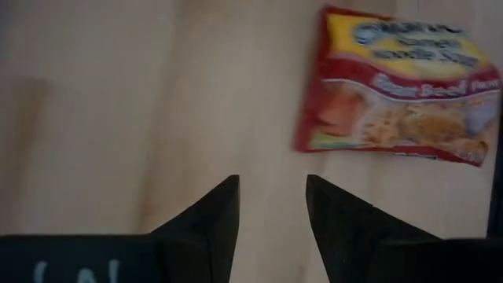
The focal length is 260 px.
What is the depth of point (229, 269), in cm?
8.5
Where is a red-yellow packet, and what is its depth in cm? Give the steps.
Position in the image: (402, 93)
Opposite edges: (392, 151), (414, 22)
Span in the image = √((414 - 392)² + (151 - 22)²) = 131 px
Real span ≈ 9.6 cm
Distance = focal length · real span / span in the image = 260 · 9.6 / 131 = 19.1 cm
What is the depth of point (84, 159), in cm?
16.9
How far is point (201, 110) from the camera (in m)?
0.190
